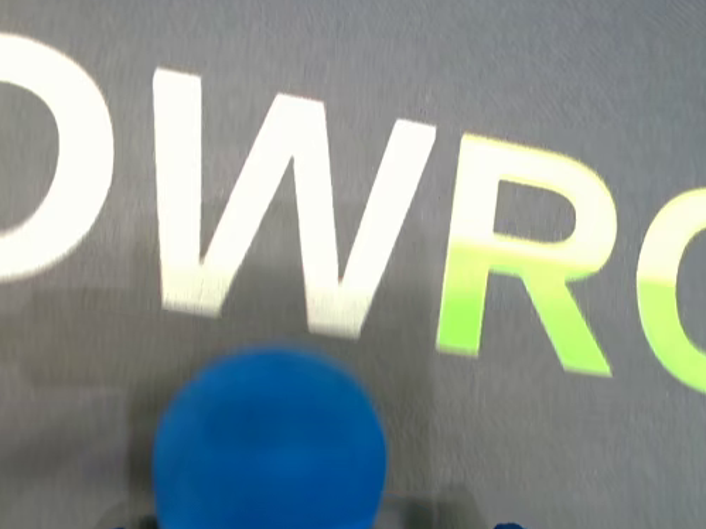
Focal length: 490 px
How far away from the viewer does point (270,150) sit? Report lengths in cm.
11.4 centimetres

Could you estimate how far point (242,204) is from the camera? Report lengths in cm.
11.0 centimetres

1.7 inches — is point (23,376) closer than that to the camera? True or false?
false

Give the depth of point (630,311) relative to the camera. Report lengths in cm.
12.4 centimetres

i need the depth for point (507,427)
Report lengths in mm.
112 millimetres

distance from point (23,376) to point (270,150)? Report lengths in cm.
7.0 centimetres

